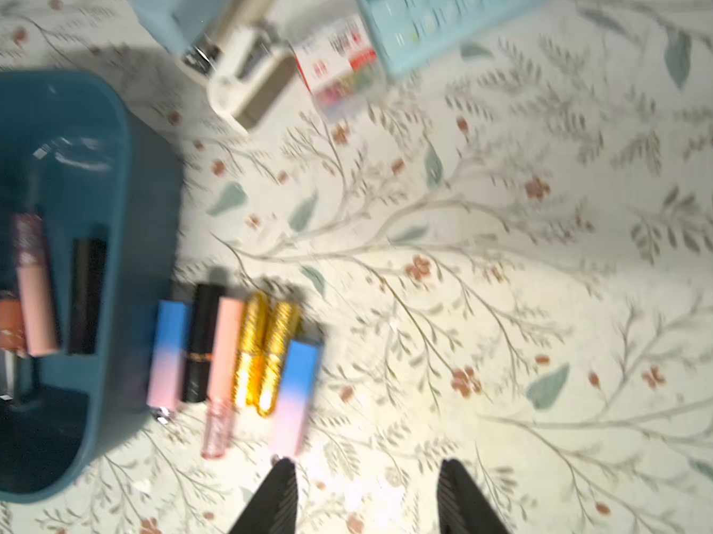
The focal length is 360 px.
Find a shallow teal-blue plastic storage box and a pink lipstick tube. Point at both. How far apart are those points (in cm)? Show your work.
Shallow teal-blue plastic storage box: at (38, 141), depth ≈ 28.0 cm
Pink lipstick tube: at (27, 225), depth ≈ 28.0 cm
Gap in the image plane ≈ 6.2 cm
Depth gap = 28.0 - 28.0 = 0.0 cm
Distance = √(gap in the image plane² + depth gap²) = √(6.2² + 0.0²) = 6.2 cm
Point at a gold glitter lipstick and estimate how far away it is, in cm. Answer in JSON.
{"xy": [286, 318], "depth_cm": 24.3}
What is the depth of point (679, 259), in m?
0.219
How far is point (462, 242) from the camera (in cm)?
24.1
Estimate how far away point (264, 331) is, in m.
0.248
